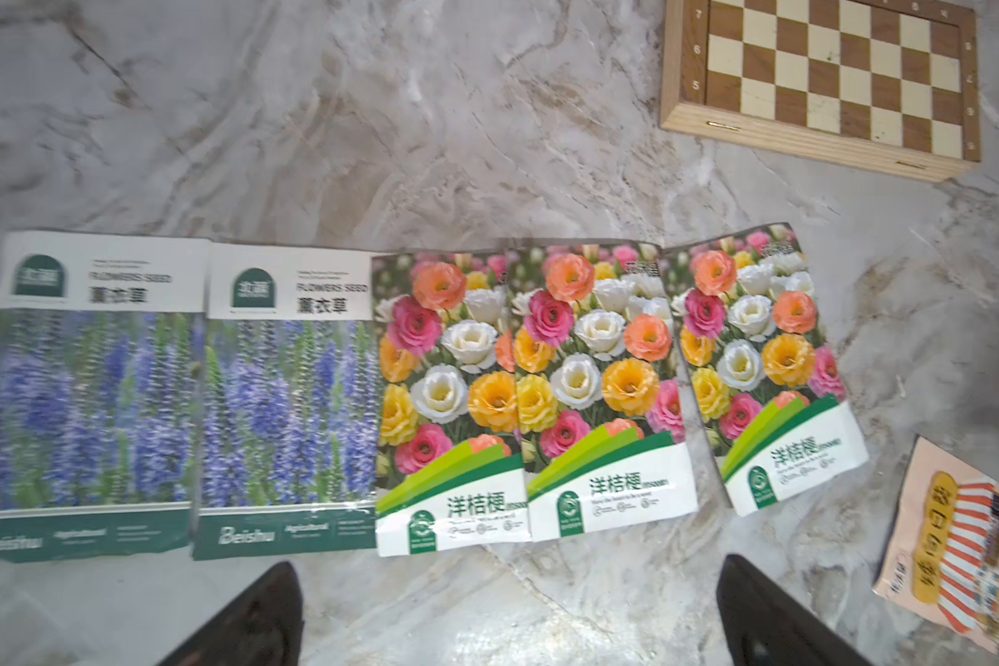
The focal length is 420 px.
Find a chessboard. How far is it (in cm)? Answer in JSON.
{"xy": [817, 65], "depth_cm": 30.1}
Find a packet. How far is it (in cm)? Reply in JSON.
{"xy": [80, 466], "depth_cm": 23.1}
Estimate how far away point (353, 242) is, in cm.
27.0
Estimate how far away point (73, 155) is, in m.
0.25
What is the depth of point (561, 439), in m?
0.27
